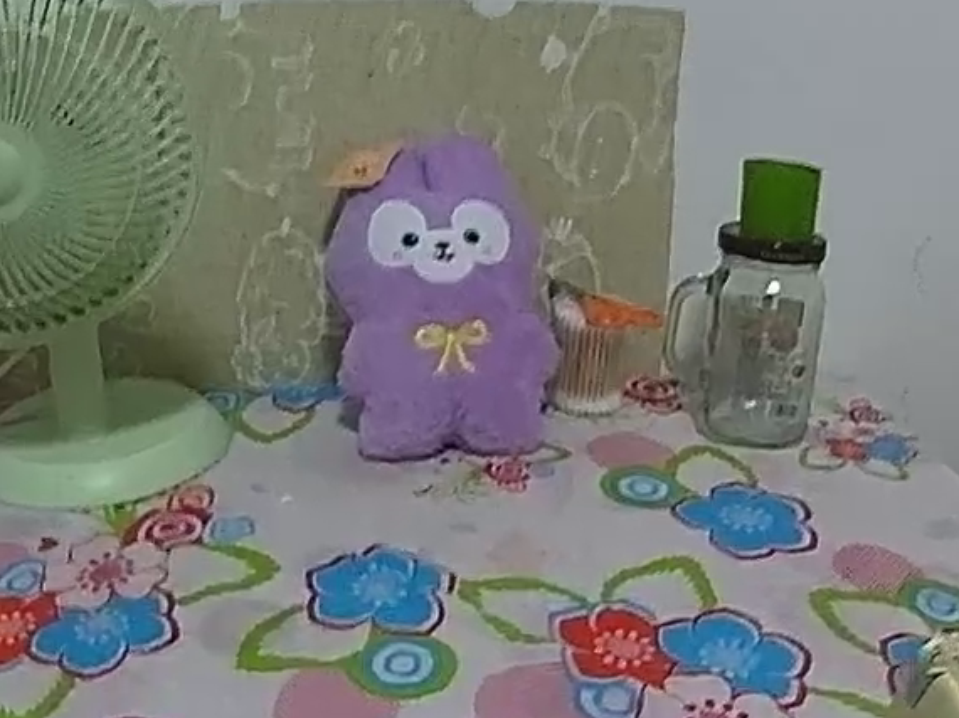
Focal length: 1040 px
If this image were projected onto a thin screen and watched from behind the screen, would the green lid appear to the left or right of the green desk fan? left
If a tape measure were stretched from the purple plush toy to the green lid, which way would it unroll in the image, right or left? right
To push the purple plush toy toward the green desk fan, which side of the purple plush toy does my hand go on, right or left, from the camera's view? right
